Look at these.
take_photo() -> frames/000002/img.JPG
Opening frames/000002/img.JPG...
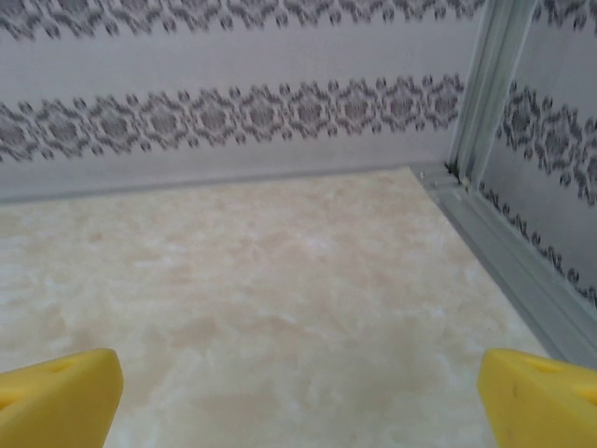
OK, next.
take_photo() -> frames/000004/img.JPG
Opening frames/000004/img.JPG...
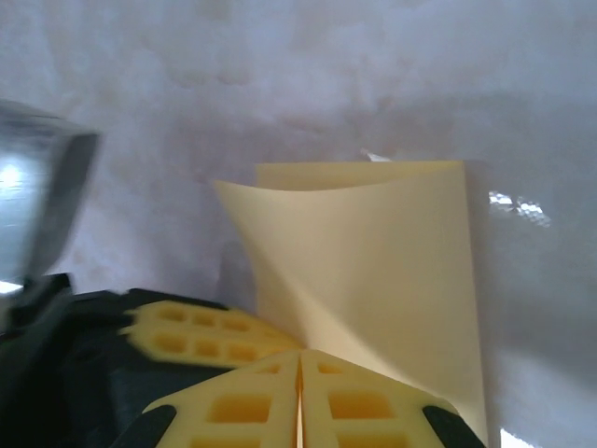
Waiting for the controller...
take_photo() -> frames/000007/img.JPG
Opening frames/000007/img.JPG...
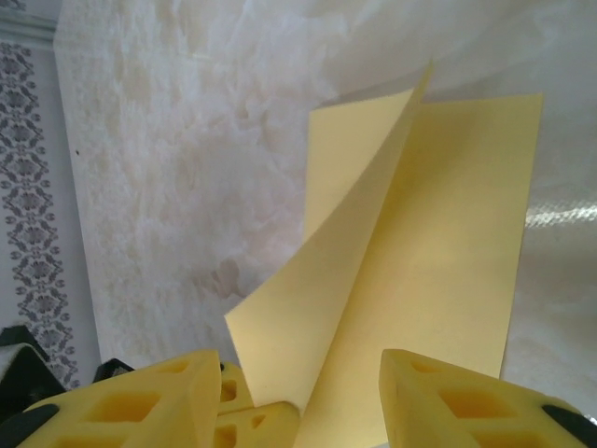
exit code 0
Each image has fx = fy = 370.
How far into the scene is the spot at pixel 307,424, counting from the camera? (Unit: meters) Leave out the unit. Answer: 0.195
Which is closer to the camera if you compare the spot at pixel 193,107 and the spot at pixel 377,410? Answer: spot at pixel 377,410
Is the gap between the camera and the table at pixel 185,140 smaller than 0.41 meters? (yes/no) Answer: yes
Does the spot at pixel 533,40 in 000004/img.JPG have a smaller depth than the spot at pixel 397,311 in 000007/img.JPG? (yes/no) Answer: yes
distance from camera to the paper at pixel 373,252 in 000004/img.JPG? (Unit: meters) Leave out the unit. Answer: 0.116
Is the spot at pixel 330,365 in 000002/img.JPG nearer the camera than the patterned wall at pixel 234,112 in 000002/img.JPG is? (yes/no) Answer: yes
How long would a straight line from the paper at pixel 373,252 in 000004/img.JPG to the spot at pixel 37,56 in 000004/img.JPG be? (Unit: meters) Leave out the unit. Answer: 0.275
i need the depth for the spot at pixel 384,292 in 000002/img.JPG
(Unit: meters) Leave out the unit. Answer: 0.305
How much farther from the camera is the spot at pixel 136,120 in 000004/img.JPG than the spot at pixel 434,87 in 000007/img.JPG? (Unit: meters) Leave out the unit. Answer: 0.065
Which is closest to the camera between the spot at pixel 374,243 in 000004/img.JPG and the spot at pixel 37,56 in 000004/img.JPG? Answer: spot at pixel 374,243 in 000004/img.JPG
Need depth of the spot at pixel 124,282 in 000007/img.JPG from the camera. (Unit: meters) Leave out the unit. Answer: 0.448
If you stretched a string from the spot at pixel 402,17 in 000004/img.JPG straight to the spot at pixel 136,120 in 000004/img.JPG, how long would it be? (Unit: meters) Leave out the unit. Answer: 0.141
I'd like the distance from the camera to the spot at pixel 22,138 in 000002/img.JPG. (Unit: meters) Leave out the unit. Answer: 0.423
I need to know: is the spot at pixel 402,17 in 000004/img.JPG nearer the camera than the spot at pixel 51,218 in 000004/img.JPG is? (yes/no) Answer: no
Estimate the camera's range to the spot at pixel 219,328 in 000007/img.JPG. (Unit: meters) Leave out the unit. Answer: 0.266
